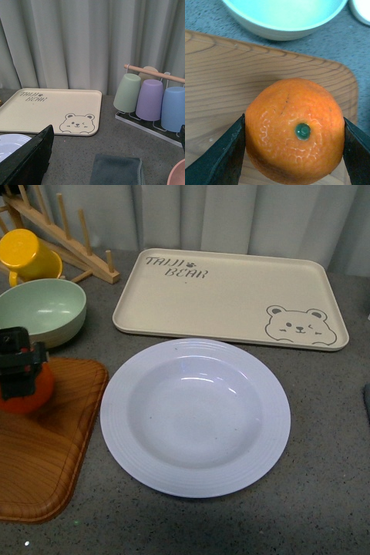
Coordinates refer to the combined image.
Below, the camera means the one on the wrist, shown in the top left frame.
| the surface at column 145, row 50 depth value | 0.615 m |
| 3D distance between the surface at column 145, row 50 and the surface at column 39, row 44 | 0.417 m |
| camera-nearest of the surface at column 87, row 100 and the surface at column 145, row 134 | the surface at column 145, row 134 |
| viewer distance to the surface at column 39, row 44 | 0.592 m |
